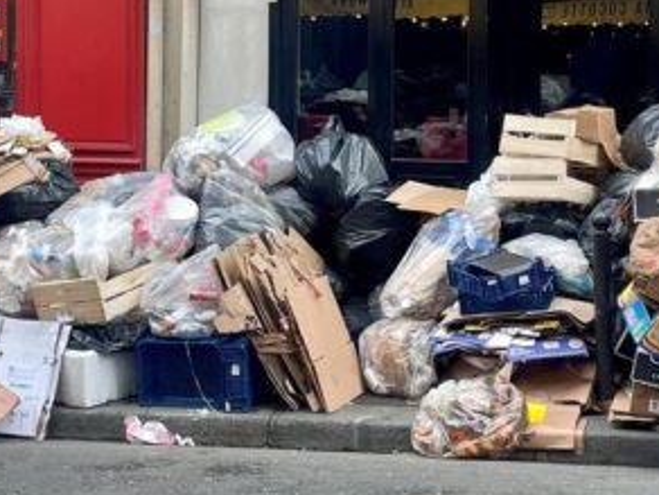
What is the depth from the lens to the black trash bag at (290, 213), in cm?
1028.9
